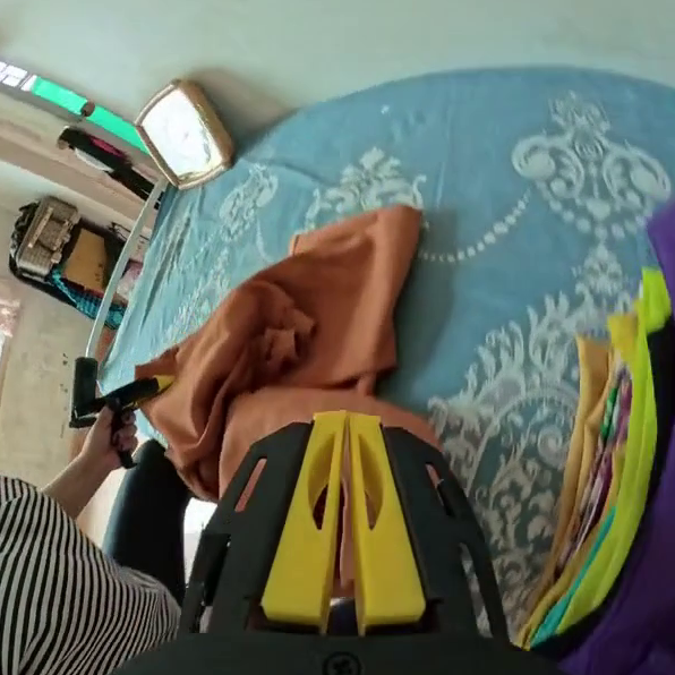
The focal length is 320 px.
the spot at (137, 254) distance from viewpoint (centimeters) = 259.9
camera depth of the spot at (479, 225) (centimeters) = 48.5
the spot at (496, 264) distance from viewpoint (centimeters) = 44.5
